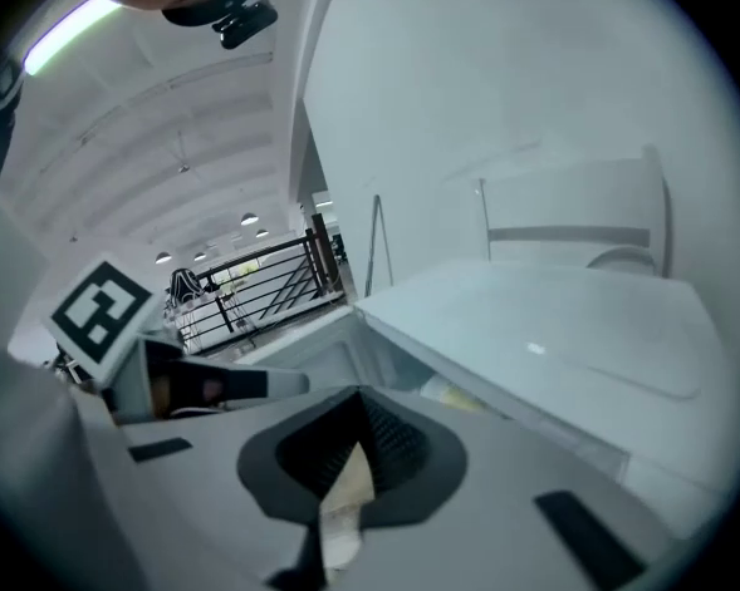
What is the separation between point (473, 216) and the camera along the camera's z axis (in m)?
0.436

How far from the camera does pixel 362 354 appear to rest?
1.067ft

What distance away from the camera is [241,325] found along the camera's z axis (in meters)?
2.268

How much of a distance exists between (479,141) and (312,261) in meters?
2.589

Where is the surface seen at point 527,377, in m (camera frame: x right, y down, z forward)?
(0.106, 0.055, 0.103)

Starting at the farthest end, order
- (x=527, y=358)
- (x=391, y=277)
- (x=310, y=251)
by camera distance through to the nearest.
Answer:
(x=310, y=251)
(x=391, y=277)
(x=527, y=358)

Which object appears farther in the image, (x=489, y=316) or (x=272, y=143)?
(x=272, y=143)

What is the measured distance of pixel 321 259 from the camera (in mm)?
2652

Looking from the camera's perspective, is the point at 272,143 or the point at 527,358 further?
the point at 272,143

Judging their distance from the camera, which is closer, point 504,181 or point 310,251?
point 504,181

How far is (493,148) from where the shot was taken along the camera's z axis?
1.012 feet

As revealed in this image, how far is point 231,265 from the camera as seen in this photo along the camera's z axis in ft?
6.610

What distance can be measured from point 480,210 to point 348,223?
0.988 meters

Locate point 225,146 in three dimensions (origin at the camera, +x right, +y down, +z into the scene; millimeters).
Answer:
(-2759, -2883, 2491)

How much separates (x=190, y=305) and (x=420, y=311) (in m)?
2.242

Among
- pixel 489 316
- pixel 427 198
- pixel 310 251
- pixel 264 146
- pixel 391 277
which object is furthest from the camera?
pixel 264 146

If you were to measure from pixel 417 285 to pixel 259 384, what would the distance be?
284mm

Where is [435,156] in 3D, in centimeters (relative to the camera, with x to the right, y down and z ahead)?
(18.9, -39.2, 45.1)

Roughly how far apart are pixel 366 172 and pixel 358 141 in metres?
0.157

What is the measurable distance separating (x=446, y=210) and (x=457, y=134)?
20.6cm

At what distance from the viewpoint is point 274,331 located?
7.079 feet

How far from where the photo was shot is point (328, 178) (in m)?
1.264

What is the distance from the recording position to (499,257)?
0.376 metres
